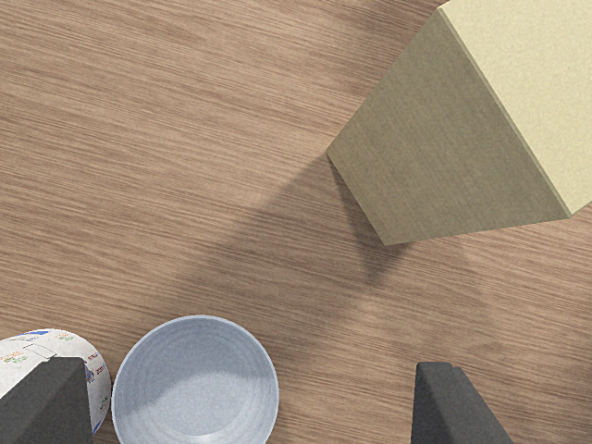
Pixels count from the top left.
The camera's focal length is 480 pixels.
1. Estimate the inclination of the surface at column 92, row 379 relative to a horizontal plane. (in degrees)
about 90°
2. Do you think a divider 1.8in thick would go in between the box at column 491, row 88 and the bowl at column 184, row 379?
yep
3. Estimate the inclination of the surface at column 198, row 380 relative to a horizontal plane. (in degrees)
about 0°
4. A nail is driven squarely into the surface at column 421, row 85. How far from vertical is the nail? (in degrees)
about 90°
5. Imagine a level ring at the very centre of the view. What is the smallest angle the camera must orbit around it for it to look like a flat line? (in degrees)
about 81°
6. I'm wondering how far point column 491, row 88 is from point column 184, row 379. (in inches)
about 8.4in
